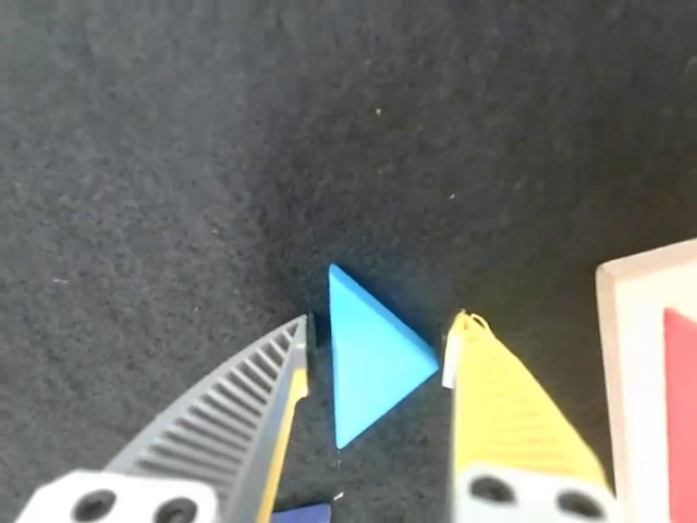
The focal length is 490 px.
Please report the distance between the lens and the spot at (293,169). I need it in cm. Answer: Around 7.1 centimeters.
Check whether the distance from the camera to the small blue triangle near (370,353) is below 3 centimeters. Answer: No
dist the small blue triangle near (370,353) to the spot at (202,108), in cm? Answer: Around 4.3 centimeters.
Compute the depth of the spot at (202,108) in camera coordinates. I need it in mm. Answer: Its depth is about 68 millimeters.
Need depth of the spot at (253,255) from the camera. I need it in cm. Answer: I'd say 7.6 centimeters.
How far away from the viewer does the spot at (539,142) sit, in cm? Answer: About 6.9 centimeters from the camera.
